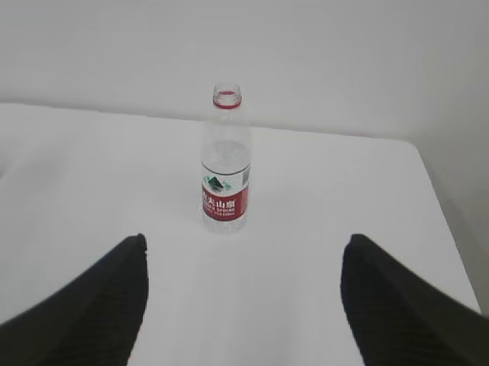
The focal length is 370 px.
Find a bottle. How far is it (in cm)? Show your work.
Pixel: (226, 141)
Endpoints: (202, 158), (250, 158)
Size in the image = 250 − 202 = 48 px
Physical size ≈ 5.8 cm
Depth = focal length × physical size ÷ size in the image = 370 × 5.8 ÷ 48 = 44.7 cm
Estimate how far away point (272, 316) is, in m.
0.439
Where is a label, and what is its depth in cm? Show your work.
Pixel: (225, 191)
Endpoints: (202, 192), (247, 193)
Size in the image = √((247 − 202)² + (193 − 192)²) = 45 px
Physical size ≈ 5.8 cm
Depth = focal length × physical size ÷ size in the image = 370 × 5.8 ÷ 45 = 47.7 cm
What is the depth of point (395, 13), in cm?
56.2
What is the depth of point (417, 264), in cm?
50.6
